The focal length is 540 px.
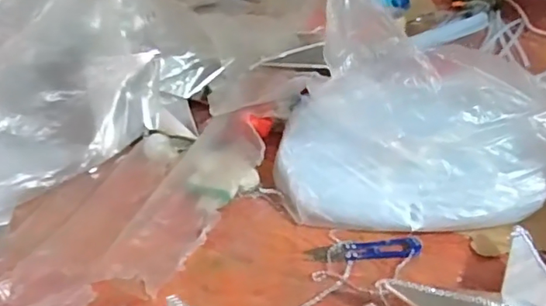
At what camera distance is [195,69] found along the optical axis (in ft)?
2.81

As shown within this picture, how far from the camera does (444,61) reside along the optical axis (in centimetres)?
57.4

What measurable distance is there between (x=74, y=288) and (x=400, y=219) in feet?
1.14

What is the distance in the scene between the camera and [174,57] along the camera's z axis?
0.77 m

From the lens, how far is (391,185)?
0.58 m

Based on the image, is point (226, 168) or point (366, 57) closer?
point (366, 57)

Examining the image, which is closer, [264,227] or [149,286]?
[149,286]

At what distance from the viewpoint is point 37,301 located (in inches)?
21.53

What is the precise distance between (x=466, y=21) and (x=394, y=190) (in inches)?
28.86

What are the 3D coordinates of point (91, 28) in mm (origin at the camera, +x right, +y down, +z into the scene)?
(-268, -184, 799)

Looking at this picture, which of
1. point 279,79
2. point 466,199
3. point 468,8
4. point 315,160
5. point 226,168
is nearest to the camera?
point 466,199

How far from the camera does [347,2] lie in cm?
63.4

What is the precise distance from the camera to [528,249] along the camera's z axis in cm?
49.1

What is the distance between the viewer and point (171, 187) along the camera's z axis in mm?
672

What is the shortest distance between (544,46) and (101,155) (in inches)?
34.15

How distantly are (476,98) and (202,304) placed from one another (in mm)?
354

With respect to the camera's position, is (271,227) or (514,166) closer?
(514,166)

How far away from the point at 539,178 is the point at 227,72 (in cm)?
45.6

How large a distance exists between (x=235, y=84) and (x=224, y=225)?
0.24 metres

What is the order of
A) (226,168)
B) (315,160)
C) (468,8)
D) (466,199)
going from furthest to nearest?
(468,8), (226,168), (315,160), (466,199)

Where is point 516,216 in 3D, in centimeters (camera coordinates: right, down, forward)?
(25.3, 6.6, 55.1)

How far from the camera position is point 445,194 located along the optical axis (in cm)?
55.9

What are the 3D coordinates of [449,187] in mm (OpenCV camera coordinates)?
(185, 37, 559)
